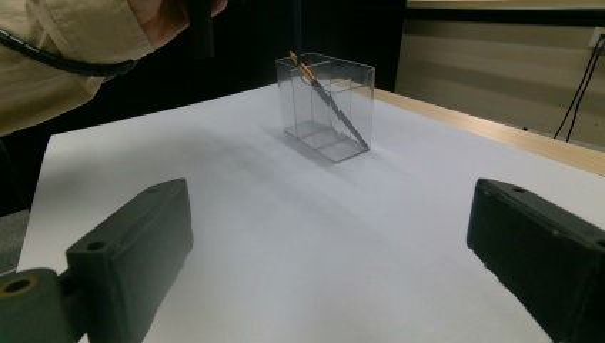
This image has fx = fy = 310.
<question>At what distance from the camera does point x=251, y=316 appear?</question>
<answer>20.3 centimetres or so.</answer>
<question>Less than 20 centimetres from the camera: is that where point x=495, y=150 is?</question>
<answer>no</answer>
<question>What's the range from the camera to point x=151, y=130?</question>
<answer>Point x=151, y=130 sits about 49.3 centimetres away.</answer>
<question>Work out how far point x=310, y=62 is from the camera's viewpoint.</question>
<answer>Approximately 41.6 centimetres.</answer>
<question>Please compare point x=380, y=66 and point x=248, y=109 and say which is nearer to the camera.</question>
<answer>Point x=248, y=109 is nearer.</answer>
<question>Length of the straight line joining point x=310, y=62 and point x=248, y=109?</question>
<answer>16.7 centimetres or so.</answer>
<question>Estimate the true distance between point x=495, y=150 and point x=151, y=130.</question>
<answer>Somewhere around 48.6 centimetres.</answer>
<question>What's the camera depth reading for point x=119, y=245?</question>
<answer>Approximately 6.0 centimetres.</answer>
